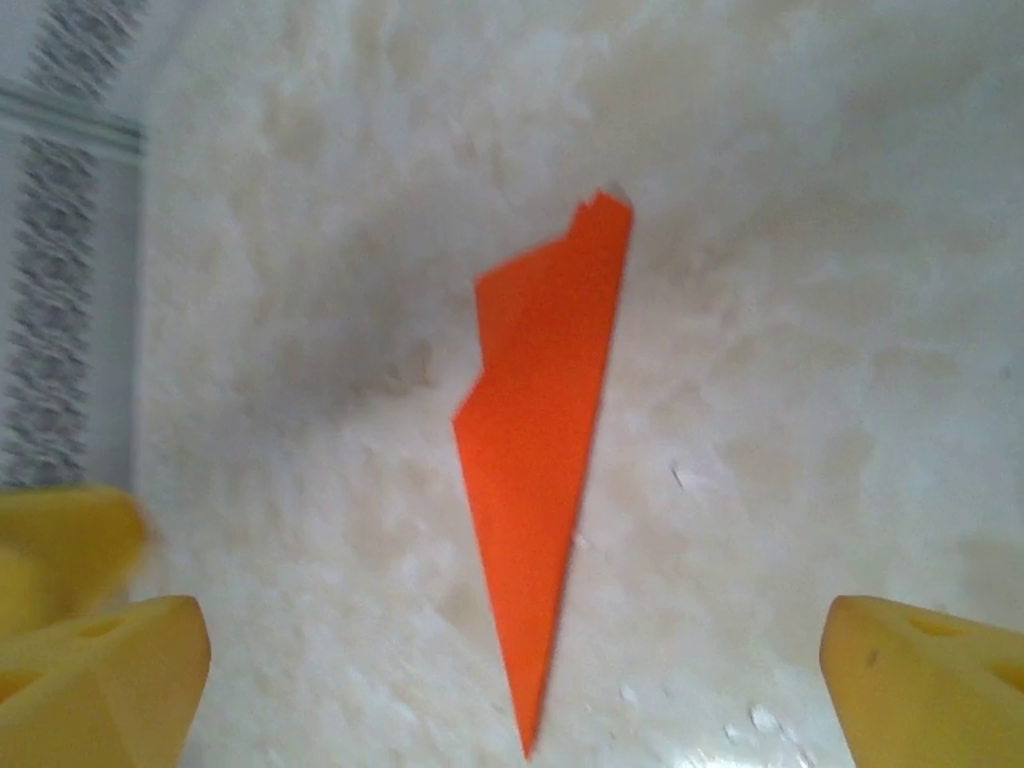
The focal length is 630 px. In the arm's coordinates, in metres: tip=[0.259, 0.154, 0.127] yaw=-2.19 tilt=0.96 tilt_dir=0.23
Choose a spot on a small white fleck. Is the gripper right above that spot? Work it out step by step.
Small white fleck: pixel (762, 719)
Going straight down, the gripper lands at: (825, 553)
Error right in the image ≈ -0.021 m
Error up in the image ≈ -0.049 m
Image right, in the arm's axes = (cos(yaw), sin(yaw)) = (cos(-2.19), sin(-2.19)) = (-0.580, -0.814)
Image up, in the arm's axes = (-sin(yaw), cos(yaw)) = (0.814, -0.580)
Move = error right · image right + error up · image up = -0.021 · (-0.580, -0.814) + (-0.049) · (0.814, -0.580) = (-0.028, 0.046) m
Goal = tip + move = (0.259, 0.154) + (-0.028, 0.046) = (0.231, 0.200) m
Length of the move = √((-0.028)² + 0.046²) = 0.054 m
Lined up (within 0.02 m)? 0.054 ≥ 0.02, so no
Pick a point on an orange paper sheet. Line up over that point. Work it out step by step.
Orange paper sheet: pixel (546, 304)
Going straight down, the gripper lands at: (825, 553)
Error right in the image ≈ -0.100 m
Error up in the image ≈ 0.088 m
Image right, in the arm's axes = (cos(yaw), sin(yaw)) = (cos(-2.19), sin(-2.19)) = (-0.580, -0.814)
Image up, in the arm's axes = (-sin(yaw), cos(yaw)) = (0.814, -0.580)
Move = error right · image right + error up · image up = -0.100 · (-0.580, -0.814) + 0.088 · (0.814, -0.580) = (0.130, 0.030) m
Goal = tip + move = (0.259, 0.154) + (0.130, 0.030) = (0.389, 0.184) m
Length of the move = √(0.130² + 0.030²) = 0.133 m
Lined up before moving (within 0.02 m)? 0.133 ≥ 0.02, so no
